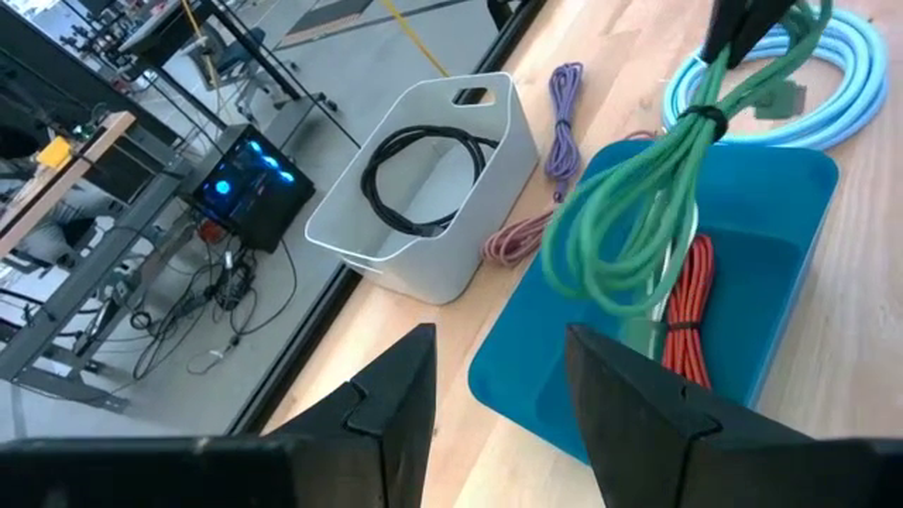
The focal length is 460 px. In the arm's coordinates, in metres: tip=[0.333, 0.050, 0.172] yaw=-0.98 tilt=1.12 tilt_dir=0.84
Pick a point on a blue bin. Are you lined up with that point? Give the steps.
Blue bin: pixel (766, 185)
Where the gripper would land, going straight down: (637, 504)
Error right in the image ≈ 0.112 m
Error up in the image ≈ 0.135 m
Image right, in the arm's axes = (cos(yaw), sin(yaw)) = (cos(-0.98), sin(-0.98)) = (0.557, -0.830)
Image up, in the arm's axes = (-sin(yaw), cos(yaw)) = (0.830, 0.557)
Move = error right × image right + error up × image up = 0.112 × (0.557, -0.830) + 0.135 × (0.830, 0.557) = (0.174, -0.018) m
New position = tip + move = (0.333, 0.050) + (0.174, -0.018) = (0.507, 0.032) m
Distance to move = √(0.174² + (-0.018)²) = 0.175 m
Lined up (within 0.02 m)? 0.175 ≥ 0.02, so no
